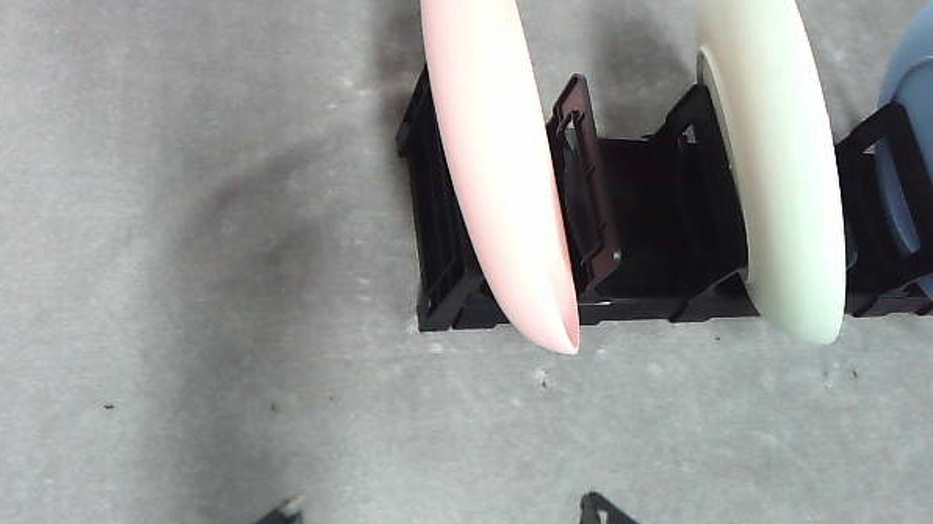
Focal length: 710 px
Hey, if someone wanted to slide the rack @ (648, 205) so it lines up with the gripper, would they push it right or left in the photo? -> Left
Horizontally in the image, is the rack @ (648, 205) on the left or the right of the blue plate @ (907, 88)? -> Left
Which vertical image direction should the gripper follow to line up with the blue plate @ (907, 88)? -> Up
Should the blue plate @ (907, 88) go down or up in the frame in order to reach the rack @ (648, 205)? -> Down
